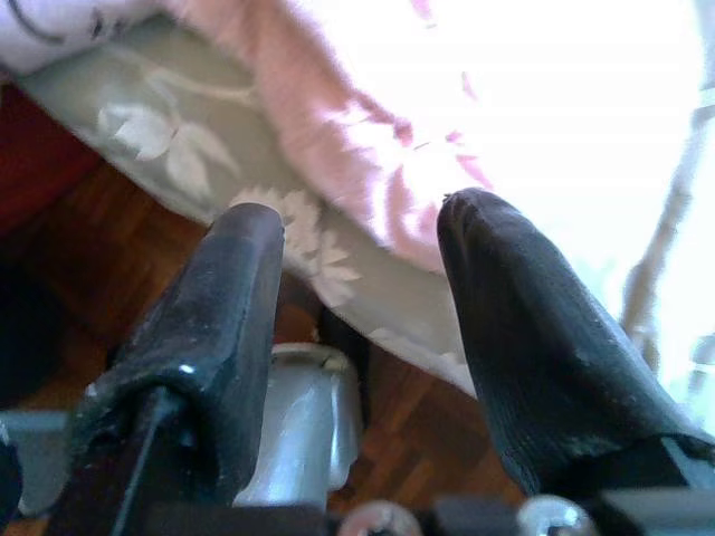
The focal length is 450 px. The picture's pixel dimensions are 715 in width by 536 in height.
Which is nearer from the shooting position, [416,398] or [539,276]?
[539,276]

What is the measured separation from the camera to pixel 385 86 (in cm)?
19.5

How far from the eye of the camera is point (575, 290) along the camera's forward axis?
0.061m

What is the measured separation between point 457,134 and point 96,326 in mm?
847

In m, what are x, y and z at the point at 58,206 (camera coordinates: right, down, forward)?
(-0.557, -0.106, 0.849)

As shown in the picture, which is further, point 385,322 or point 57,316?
point 57,316

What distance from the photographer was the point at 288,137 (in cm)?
23.0

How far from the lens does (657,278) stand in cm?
24.6

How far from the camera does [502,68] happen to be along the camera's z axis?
0.730ft

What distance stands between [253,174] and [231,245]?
205 mm

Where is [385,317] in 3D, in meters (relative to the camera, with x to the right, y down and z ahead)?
(0.022, 0.037, 0.296)

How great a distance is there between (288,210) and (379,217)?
0.229ft

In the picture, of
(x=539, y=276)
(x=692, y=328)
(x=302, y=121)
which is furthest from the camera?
(x=692, y=328)

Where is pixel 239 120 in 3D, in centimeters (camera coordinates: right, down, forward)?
(-6.3, -7.9, 24.9)

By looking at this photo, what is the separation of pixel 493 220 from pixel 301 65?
0.530 ft

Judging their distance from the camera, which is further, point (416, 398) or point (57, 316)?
point (57, 316)

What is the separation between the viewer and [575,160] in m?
0.242

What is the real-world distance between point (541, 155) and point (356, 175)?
10.4 cm

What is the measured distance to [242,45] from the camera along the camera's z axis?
8.87 inches

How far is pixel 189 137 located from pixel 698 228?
29.4cm

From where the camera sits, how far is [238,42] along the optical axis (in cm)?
22.6

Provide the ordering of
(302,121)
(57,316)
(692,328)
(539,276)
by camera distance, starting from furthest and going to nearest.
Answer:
(57,316)
(692,328)
(302,121)
(539,276)

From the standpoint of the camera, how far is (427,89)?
20.4cm
